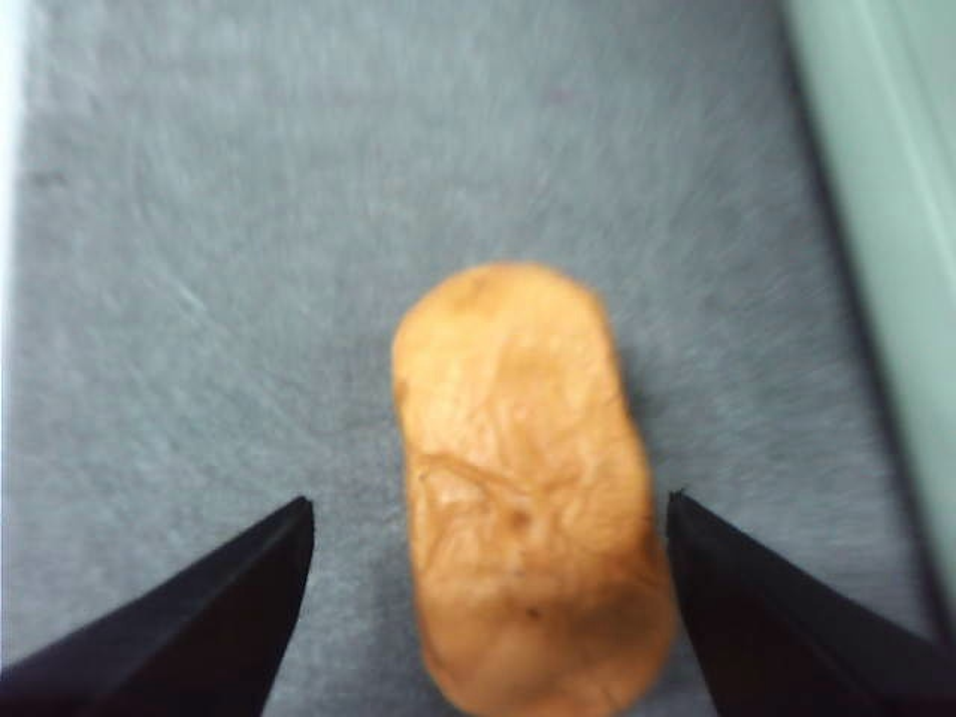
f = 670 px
Q1. Where along the depth axis is the potato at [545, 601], counting from the camera? No need to be exact. Reply in plain English.
A1. The distance from the camera to the potato is 117 millimeters.

Q2. The potato: how far above or below the gripper axis, as the wrist camera sees it? No need to be exact. Reply in plain English.
A2. In the gripper frame, the potato's up/down displacement from the approach line is 10 millimeters down.

